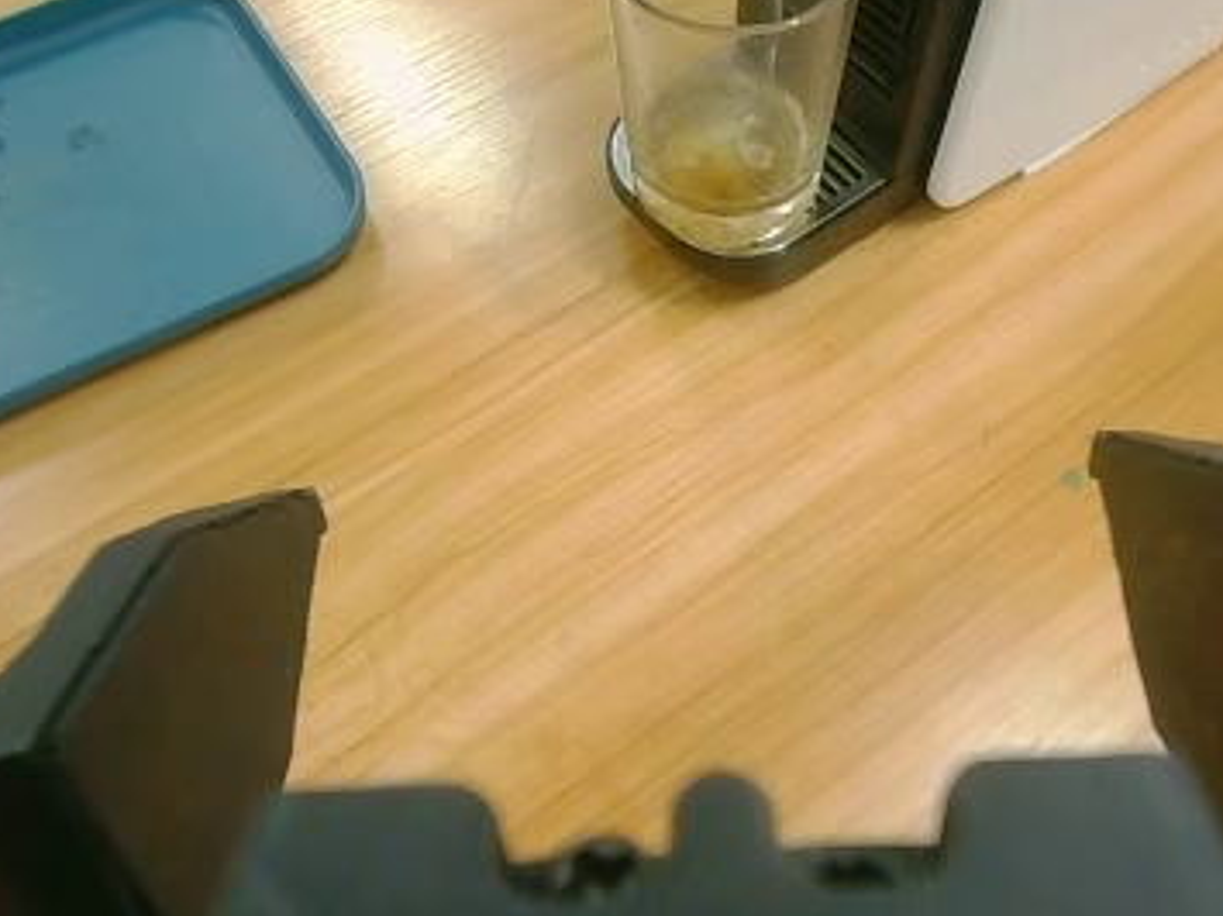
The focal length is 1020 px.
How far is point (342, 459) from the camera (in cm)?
33.1
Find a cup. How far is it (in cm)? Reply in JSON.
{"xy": [735, 149], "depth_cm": 30.3}
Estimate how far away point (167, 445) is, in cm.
33.0
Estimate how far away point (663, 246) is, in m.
0.370
